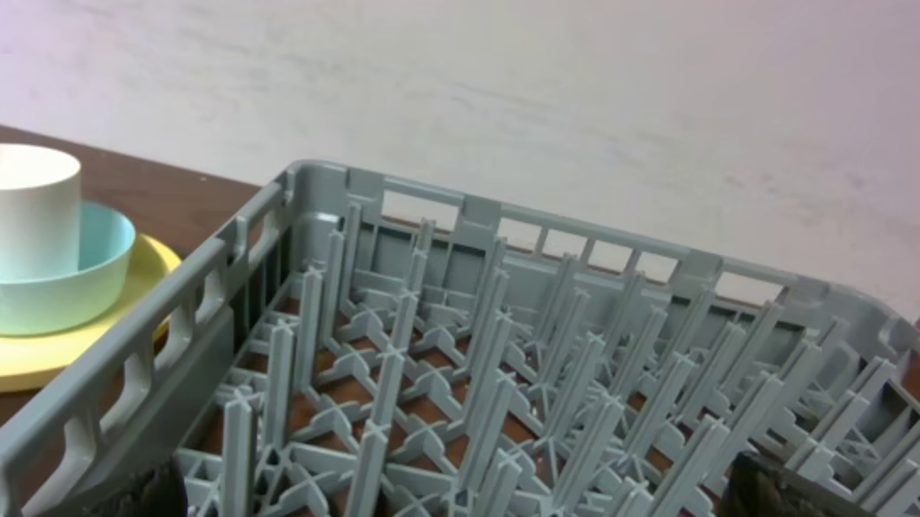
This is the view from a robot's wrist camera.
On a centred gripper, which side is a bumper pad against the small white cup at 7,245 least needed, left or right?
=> Right
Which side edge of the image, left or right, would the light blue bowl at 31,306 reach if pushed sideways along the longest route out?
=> Right
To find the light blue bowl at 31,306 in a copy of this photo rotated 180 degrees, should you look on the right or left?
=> Right
